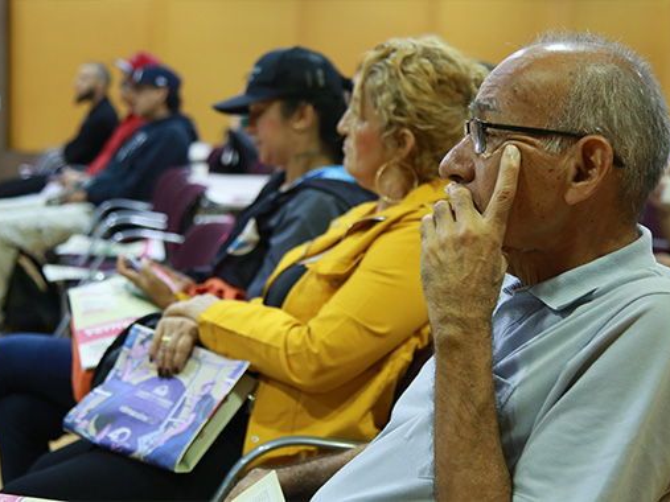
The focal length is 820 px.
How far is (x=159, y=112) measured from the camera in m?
5.18

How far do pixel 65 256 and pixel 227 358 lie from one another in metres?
2.75

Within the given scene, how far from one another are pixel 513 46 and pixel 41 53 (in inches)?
351

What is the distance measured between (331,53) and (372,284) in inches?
326

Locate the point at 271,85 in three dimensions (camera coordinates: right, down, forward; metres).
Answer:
(-0.17, -0.45, 2.26)

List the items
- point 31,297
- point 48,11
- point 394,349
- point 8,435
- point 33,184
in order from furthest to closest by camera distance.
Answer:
point 48,11 → point 33,184 → point 31,297 → point 8,435 → point 394,349

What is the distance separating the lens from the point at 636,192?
0.99m

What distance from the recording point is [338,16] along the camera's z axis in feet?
30.9

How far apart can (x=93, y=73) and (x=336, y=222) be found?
5.32 metres

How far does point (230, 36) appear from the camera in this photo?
30.7 ft

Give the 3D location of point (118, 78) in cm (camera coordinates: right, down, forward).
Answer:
(-244, -195, 937)

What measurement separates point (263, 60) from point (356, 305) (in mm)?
1019

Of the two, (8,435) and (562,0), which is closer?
(8,435)

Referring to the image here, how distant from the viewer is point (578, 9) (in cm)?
965

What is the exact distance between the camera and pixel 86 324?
1.99 m

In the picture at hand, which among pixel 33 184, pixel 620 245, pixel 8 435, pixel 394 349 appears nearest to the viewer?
pixel 620 245

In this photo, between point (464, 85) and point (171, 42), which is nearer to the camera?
point (464, 85)

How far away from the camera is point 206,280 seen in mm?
2417

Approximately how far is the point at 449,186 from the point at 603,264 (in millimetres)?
221

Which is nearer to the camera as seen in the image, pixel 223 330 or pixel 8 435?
pixel 223 330

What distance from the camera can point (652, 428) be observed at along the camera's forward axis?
85 cm

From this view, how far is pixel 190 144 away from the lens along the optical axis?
5395 millimetres

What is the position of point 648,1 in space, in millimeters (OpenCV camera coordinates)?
(3743, -2979, 9640)
